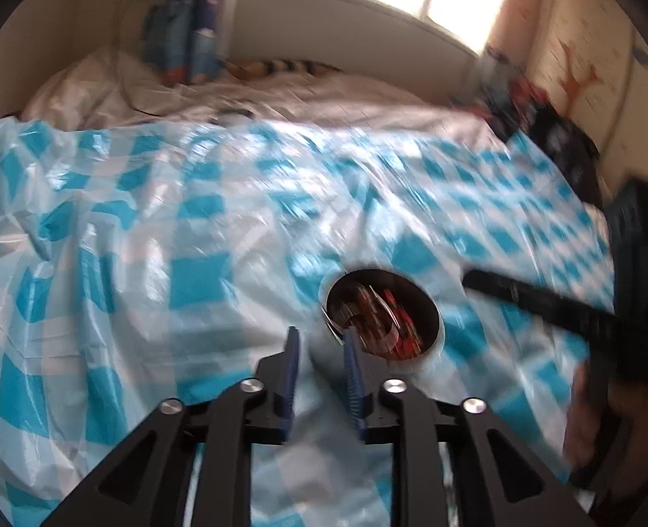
From the look of it, the spot at <293, 200> is 32.2 centimetres from the camera.
The camera's distance to the spot at <427, 167> comes out to 48.9 centimetres.
Checking the spot at <426, 413> against the spot at <190, 56>, the farther from the camera turns out to be the spot at <190, 56>.
The spot at <398, 458> lies at roughly 5.2 centimetres from the camera.
